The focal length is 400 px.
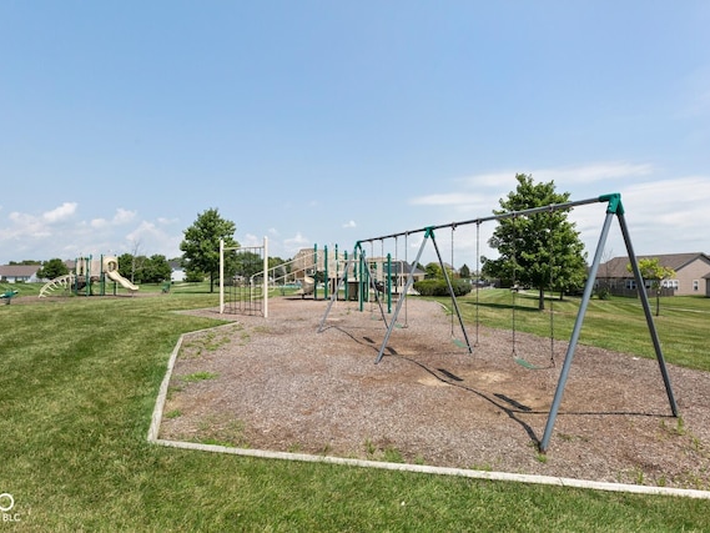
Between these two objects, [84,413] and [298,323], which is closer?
[84,413]

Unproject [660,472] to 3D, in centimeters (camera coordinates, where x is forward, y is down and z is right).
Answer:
(388, 202, 300)

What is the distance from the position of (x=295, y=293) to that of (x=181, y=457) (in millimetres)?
26829

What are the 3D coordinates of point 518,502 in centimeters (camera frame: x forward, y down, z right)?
(330, 198, 137)

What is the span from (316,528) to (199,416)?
287 centimetres

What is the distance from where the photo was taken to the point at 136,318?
13096mm

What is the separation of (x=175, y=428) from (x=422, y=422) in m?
3.03

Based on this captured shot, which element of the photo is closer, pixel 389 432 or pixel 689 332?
pixel 389 432

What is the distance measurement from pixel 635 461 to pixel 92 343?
10364 millimetres

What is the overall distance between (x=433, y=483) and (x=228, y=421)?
9.01 ft

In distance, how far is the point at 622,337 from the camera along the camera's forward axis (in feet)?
40.5

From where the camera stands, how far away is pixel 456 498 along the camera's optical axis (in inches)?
131

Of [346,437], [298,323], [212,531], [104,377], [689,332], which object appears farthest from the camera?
[689,332]

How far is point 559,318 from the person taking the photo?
19.0 m

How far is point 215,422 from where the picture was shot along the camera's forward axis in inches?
196

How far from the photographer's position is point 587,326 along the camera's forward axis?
15.9 meters

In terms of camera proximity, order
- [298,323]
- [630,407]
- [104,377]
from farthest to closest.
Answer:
[298,323] → [104,377] → [630,407]

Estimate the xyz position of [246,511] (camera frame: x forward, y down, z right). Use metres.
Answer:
(3.12, 1.94, -0.86)

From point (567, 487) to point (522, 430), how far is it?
4.06ft

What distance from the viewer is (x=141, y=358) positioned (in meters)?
7.84

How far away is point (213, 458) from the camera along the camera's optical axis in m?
3.96

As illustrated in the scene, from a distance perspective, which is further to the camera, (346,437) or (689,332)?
(689,332)

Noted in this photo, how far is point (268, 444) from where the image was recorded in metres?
4.36
